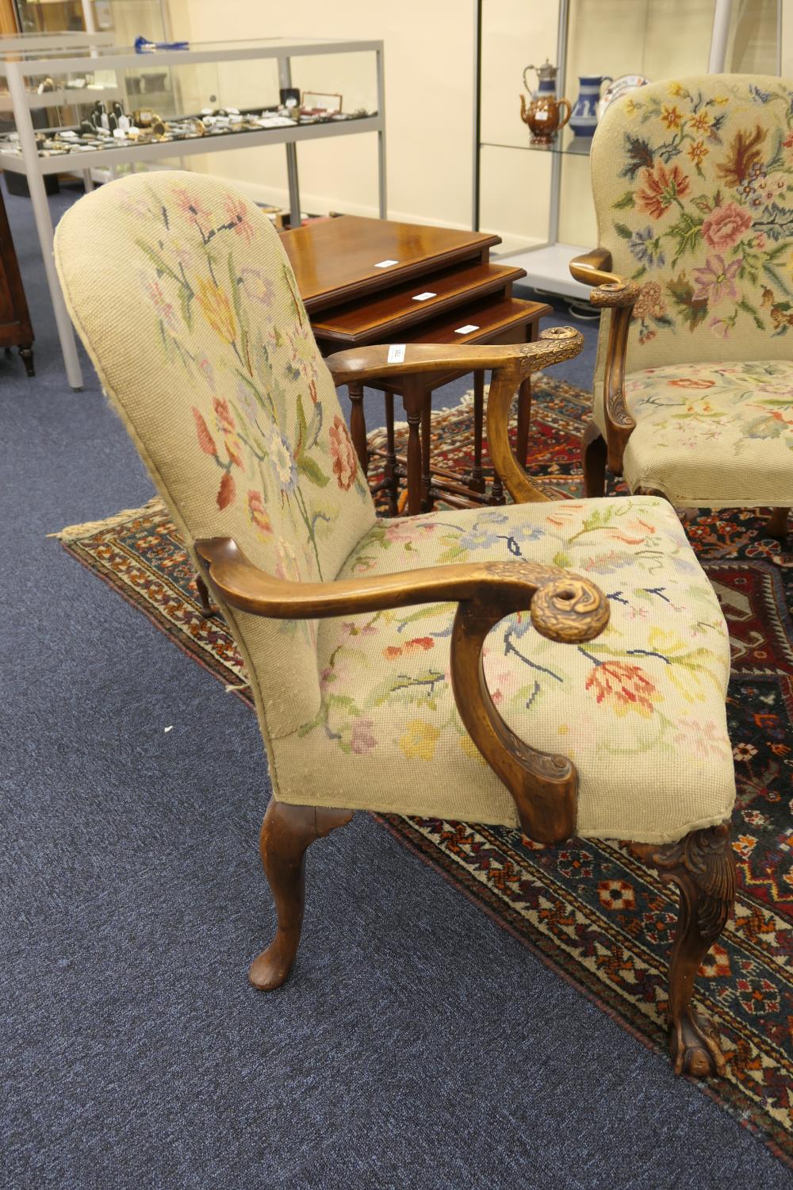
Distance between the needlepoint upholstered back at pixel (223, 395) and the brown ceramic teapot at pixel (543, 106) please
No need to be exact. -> approx. 2.7 metres
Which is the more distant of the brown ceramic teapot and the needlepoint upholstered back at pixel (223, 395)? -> the brown ceramic teapot
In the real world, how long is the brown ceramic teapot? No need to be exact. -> approx. 0.2 metres
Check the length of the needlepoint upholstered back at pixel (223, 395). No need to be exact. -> approx. 0.6 metres
